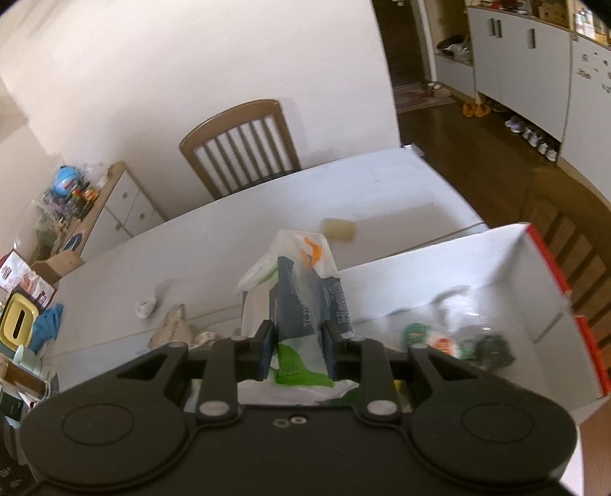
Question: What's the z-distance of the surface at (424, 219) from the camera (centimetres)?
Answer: That's 41.6 cm.

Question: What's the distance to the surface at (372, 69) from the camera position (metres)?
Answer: The surface at (372, 69) sits about 1.002 m away.

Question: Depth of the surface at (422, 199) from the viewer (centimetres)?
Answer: Approximately 44.3 cm.

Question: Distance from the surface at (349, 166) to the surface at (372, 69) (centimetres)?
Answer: It comes to 80.6 cm.

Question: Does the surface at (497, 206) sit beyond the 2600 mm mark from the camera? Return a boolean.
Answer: False

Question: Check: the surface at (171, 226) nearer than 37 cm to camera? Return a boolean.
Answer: False

